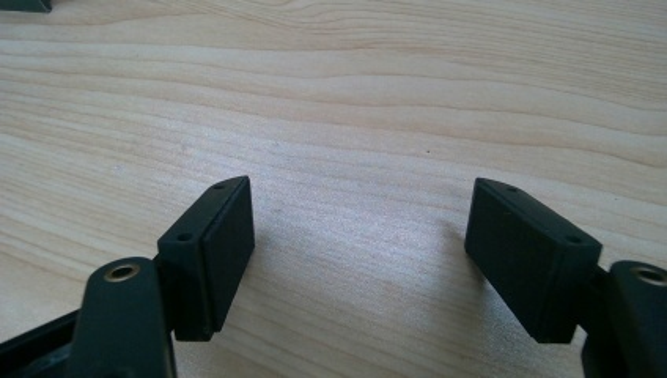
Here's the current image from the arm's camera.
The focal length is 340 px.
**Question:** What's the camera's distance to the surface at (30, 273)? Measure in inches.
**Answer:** 3.9 in

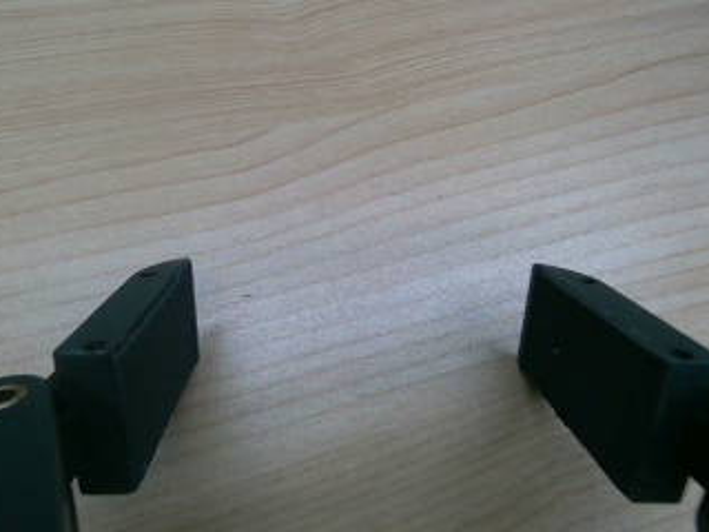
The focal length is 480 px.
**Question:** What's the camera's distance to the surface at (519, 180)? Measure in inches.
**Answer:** 5.2 in

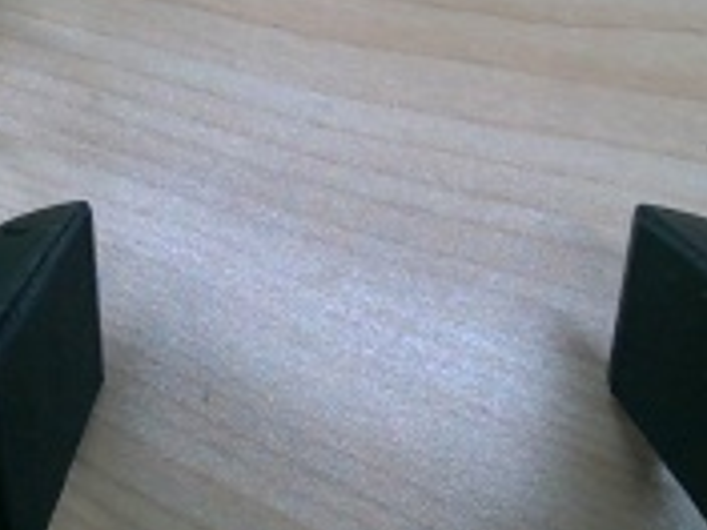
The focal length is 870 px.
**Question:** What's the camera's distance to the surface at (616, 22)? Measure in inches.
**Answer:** 5.3 in

